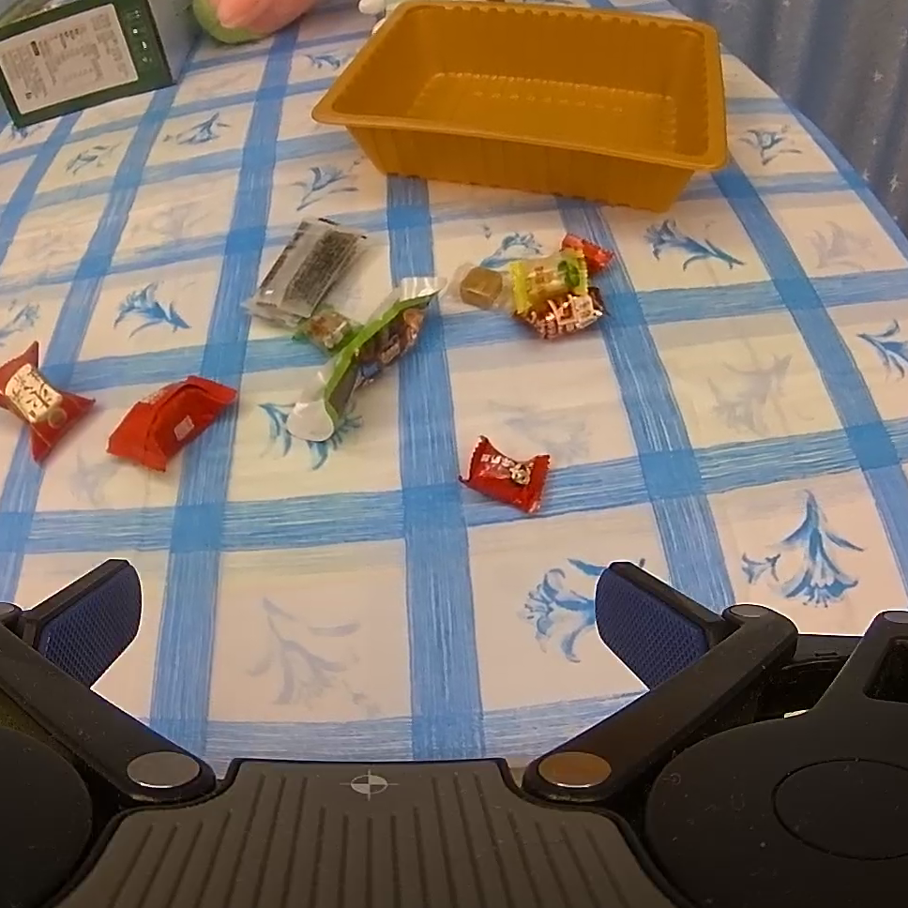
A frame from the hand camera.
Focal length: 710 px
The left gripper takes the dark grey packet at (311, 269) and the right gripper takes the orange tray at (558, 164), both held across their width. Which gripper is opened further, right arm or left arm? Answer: Right arm
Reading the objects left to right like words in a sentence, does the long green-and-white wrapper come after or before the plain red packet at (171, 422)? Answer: After
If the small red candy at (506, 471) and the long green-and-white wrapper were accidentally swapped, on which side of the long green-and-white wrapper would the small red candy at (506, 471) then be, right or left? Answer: Left
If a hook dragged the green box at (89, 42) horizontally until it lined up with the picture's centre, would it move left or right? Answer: Right
